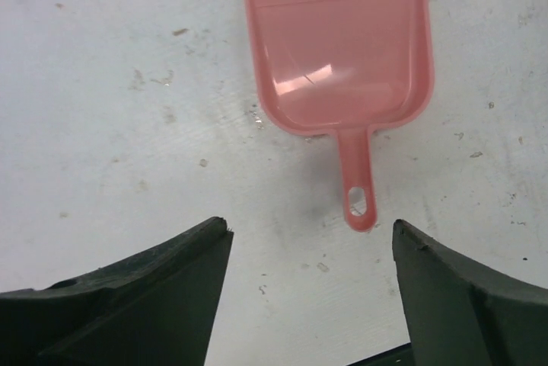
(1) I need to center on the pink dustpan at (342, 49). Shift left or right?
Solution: Right
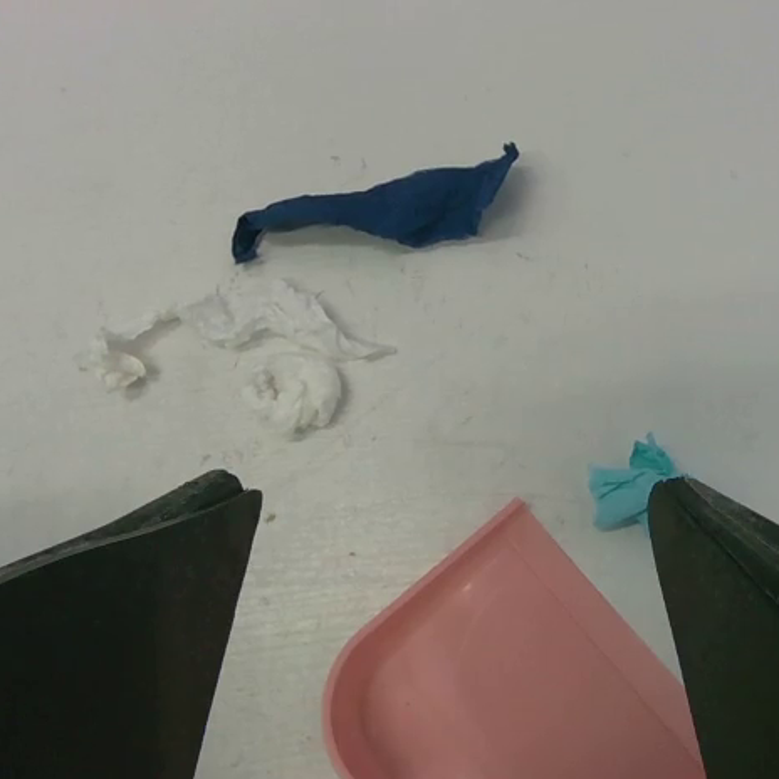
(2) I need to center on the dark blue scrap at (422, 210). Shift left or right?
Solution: Left
